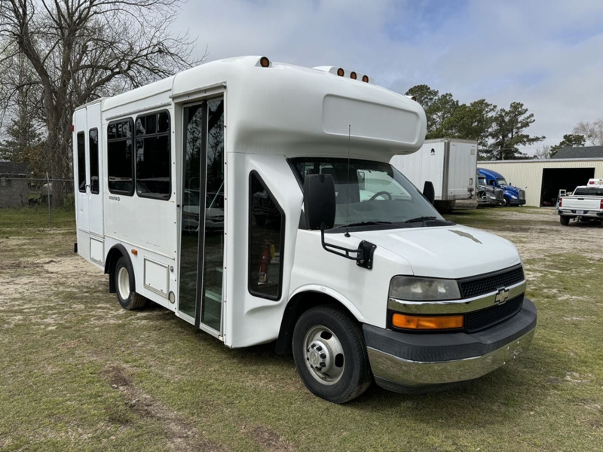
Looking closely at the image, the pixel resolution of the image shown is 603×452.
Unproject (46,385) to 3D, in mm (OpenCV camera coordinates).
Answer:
(-2186, 1369, 3871)

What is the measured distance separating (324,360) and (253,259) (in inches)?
42.4

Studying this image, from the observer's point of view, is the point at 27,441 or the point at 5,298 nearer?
the point at 27,441

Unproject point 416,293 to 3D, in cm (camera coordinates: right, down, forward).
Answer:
(78, 46, 305)

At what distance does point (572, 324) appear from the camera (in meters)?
5.80

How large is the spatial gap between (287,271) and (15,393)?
8.03ft

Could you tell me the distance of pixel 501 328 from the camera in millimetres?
3436

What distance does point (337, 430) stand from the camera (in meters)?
3.25

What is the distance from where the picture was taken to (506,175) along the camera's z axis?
35969 mm

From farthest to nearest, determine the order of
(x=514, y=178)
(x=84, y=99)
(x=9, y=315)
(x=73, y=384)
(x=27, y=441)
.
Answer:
(x=514, y=178)
(x=84, y=99)
(x=9, y=315)
(x=73, y=384)
(x=27, y=441)

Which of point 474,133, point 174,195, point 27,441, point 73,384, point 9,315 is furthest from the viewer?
point 474,133

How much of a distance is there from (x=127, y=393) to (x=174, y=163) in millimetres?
2232

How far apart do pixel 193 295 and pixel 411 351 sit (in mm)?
2434

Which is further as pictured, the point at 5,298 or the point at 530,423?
the point at 5,298

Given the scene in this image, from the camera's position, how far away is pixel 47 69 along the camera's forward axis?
2006 cm

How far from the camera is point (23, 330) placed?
525cm

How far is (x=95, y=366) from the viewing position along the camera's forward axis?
429 cm

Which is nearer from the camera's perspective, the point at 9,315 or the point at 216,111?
the point at 216,111

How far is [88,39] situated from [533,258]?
18.6 metres

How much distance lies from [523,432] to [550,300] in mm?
4241

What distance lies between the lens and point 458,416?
3.50m

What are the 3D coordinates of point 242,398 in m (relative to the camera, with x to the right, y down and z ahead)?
(-0.48, 1.41, 3.70)

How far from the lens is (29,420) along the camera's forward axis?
333 cm
